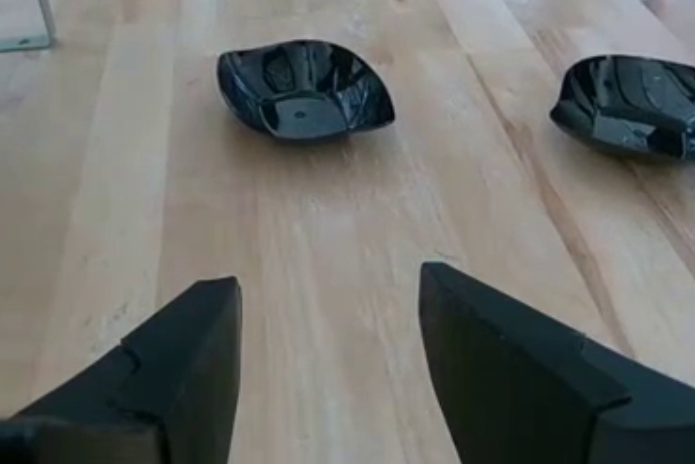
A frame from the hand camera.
- the wavy square plate grip opening (mm): 85
